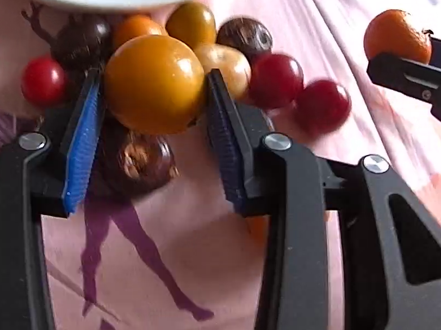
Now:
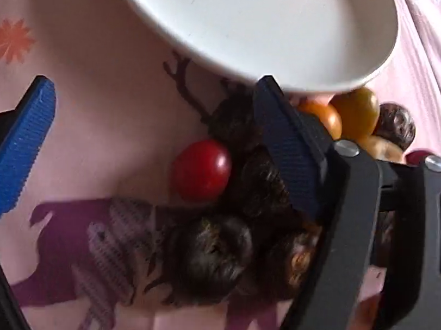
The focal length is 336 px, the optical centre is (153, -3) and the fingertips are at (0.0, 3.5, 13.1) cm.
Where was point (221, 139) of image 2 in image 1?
[56, 55]
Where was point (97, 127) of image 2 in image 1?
out of view
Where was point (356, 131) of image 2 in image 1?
[190, 40]
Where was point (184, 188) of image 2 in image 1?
[30, 96]
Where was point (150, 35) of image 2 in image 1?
out of view
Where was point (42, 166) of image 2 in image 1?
out of view
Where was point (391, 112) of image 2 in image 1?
[237, 23]
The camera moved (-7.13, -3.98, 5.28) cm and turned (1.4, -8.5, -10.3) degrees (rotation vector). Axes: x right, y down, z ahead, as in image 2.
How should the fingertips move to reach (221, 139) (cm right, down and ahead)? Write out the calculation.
In image 1: (56, 55)
Lens distortion: too large to triangulate
Depth ≈ 15.5 cm
Right of the camera ≈ 3.4 cm
Down from the camera ≈ 7.2 cm
From the fingertips = (right, down, depth) − fingertips = (3.4, 7.2, 15.5) − (0.0, 3.5, 13.1) = (3.4, 3.7, 2.4) cm
Is that point where the fingertips would close? no
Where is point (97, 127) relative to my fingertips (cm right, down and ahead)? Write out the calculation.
In image 1: out of view, so can't triangulate
Depth ≈ 17.0 cm
Right of the camera ≈ -3.1 cm
Down from the camera ≈ 7.0 cm
From the fingertips = (right, down, depth) − fingertips = (-3.1, 7.0, 17.0) − (0.0, 3.5, 13.1) = (-3.1, 3.5, 3.9) cm
Is that point where the fingertips would close? no
